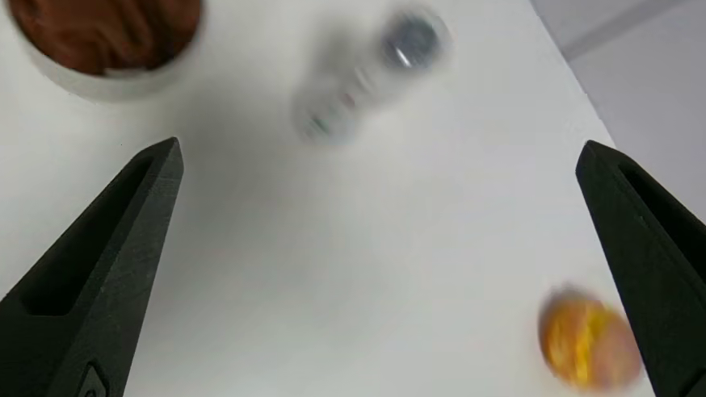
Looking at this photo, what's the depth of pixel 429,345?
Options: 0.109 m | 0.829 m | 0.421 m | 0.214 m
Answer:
0.421 m
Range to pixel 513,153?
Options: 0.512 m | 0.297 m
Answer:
0.512 m
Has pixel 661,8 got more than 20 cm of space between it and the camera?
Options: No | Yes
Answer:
Yes
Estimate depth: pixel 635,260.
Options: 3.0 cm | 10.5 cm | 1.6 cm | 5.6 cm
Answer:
10.5 cm
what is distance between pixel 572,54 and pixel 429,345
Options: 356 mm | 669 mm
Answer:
356 mm
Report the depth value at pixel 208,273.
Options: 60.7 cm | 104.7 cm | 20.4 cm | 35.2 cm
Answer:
35.2 cm
